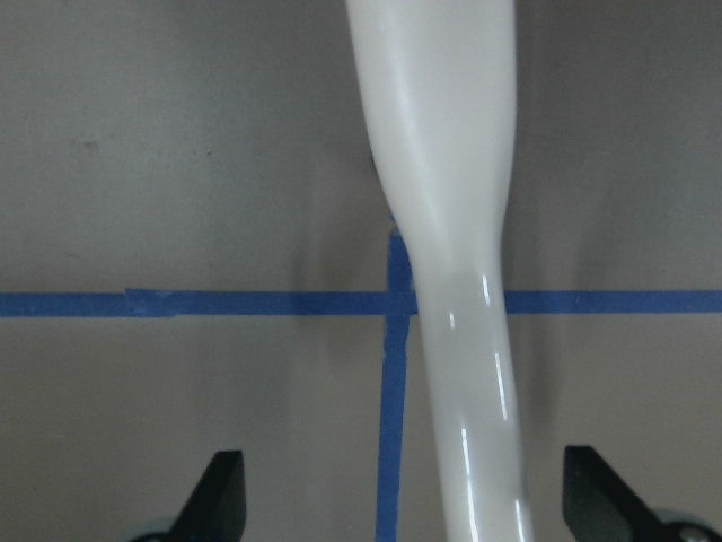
1. How far does the camera sit from the surface at (582, 129)?
The surface at (582, 129) sits about 0.182 meters away.
2. how far is it the surface at (96, 480) to the surface at (582, 129)
About 0.238 meters.
3. Out of the surface at (684, 500) and the surface at (132, 352), which is closer in?
the surface at (132, 352)
4. need distance the surface at (274, 61) to the surface at (132, 352)
About 0.121 meters.
5. Camera-to-surface at (14, 62) range?
Estimated at 0.163 meters.
6. What distance separates the surface at (274, 61) from the camera?
Its depth is about 0.167 meters.
7. For the log: distance between the surface at (14, 62) and the surface at (407, 399)?
Estimated: 0.182 meters.
8. Depth of the surface at (407, 399) from the viewer?
It's about 0.215 meters away.
